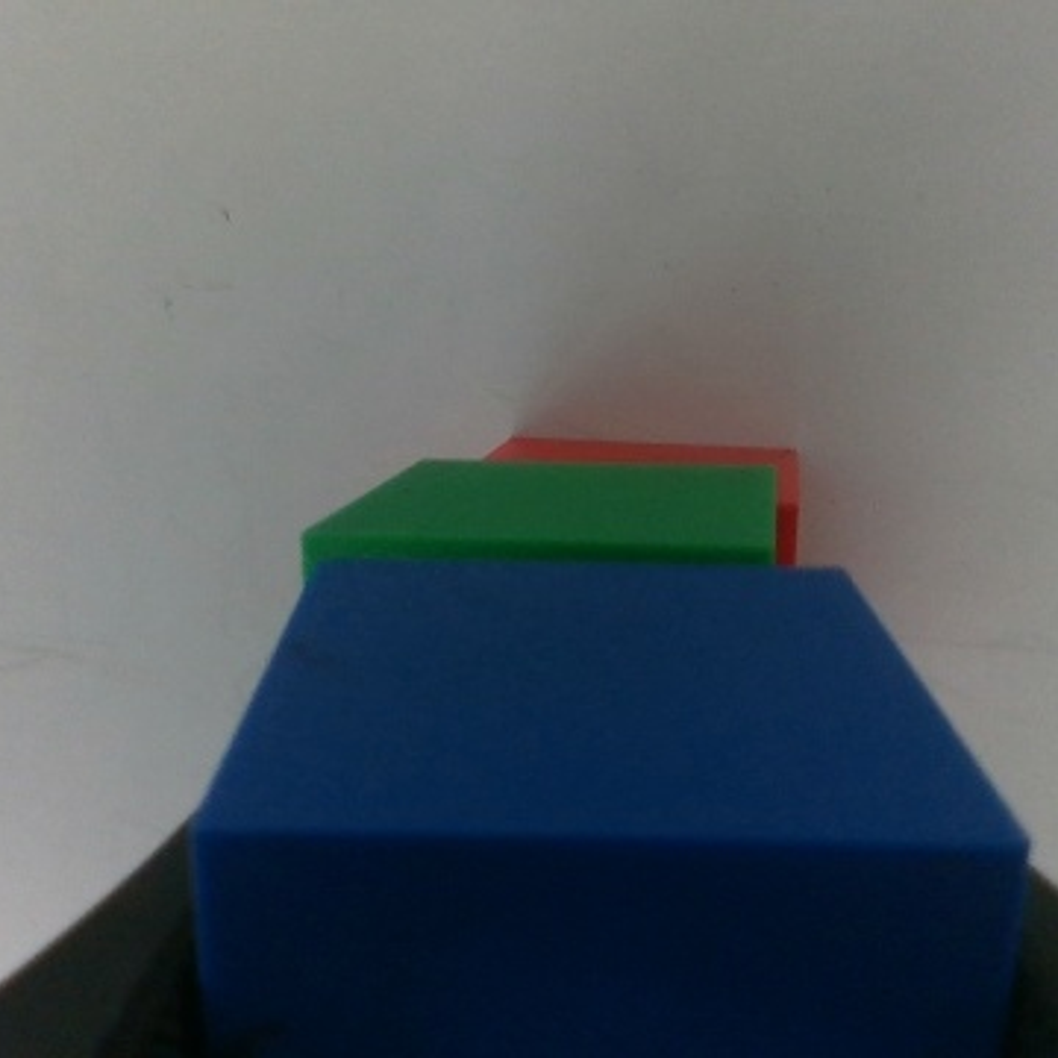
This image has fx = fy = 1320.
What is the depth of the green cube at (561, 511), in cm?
16.8
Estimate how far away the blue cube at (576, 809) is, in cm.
9.0
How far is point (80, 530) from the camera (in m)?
0.250
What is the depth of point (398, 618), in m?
0.118
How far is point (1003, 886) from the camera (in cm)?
8.8
